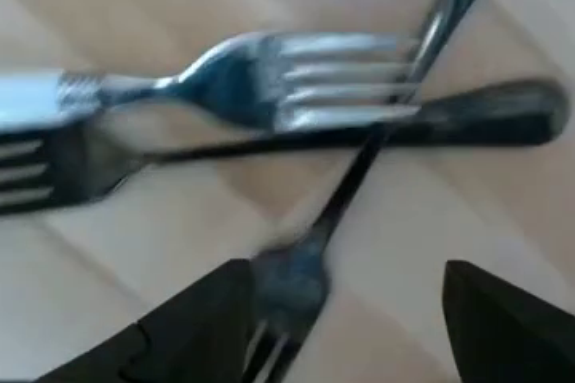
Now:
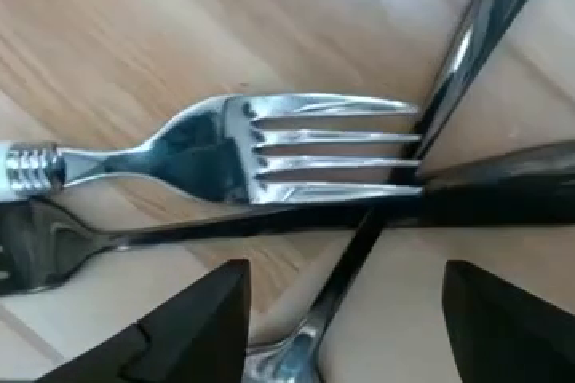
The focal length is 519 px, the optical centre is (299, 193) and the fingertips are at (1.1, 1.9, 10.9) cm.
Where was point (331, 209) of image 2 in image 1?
[338, 131]
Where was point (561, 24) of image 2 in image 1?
out of view
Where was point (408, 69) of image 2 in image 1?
[404, 8]
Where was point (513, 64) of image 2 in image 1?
[488, 10]
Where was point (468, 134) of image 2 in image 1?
[451, 70]
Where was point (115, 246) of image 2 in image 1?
[153, 164]
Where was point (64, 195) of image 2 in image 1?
[108, 118]
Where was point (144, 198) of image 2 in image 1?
[180, 120]
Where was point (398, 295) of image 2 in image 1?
[394, 205]
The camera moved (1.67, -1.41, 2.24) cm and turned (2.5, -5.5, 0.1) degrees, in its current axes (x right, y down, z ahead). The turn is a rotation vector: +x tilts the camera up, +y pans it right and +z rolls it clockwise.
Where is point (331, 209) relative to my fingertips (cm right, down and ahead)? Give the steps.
Same point in image 1: (338, 131)
Lens distortion: small
Corrected for the turn = (338, 131) rotated by (-2.5, 5.5, -0.1) degrees = (388, 153)
Shift in x = 388 - 331 = 57 px
Pixels from centre = 388 - 299 = 89 px
Depth = (focal length * move right - pixels from centre * move ahead) / shift = (519 * 1.67 - 89 * 2.24) / 57 = (866.73 - 199.36) / 57 = 667.37 / 57 = 11.7 cm
Right of the camera = (x - centre x) * depth / focal length = (331 - 299) * 11.7 / 519 = 0.7 cm
Down from the camera = (y - centre y) * depth / focal length = (209 - 193) * 11.7 / 519 = 0.4 cm
From the fingertips = (right, down, depth) - fingertips = (0.7, 0.4, 11.7) - (1.1, 1.9, 10.9) = (-0.4, -1.5, 0.8) cm
Between the fingers? maybe
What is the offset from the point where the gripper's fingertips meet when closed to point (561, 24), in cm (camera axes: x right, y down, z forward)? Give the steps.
Same point in image 1: out of view, so can't triangulate
Depth by eye ≈ 10.1 cm
Right of the camera = (x - centre x) * depth / focal length = (561 - 299) * 10.1 / 519 = 5.1 cm
Down from the camera = (y - centre y) * depth / focal length = (24 - 193) * 10.1 / 519 = -3.3 cm
From the fingertips = (right, down, depth) - fingertips = (5.1, -3.3, 10.1) - (1.1, 1.9, 10.9) = (4.0, -5.2, -0.8) cm
Between the fingers? no
